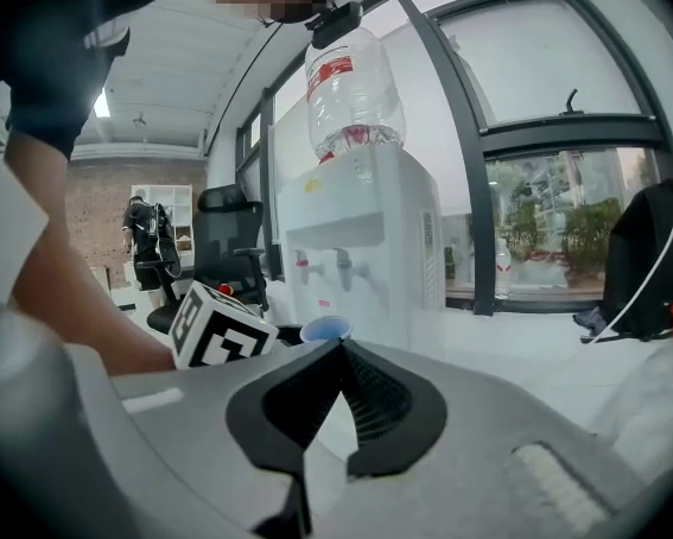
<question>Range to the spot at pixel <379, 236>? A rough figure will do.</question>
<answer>That's 9 in.</answer>
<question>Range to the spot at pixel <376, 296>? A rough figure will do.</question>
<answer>That's 10 in.</answer>
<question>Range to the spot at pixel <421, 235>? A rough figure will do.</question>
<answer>That's 10 in.</answer>
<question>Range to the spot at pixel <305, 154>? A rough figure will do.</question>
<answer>That's 47 in.</answer>
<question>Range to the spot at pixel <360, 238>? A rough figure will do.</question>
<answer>That's 10 in.</answer>
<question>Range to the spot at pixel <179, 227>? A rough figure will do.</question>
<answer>That's 85 in.</answer>
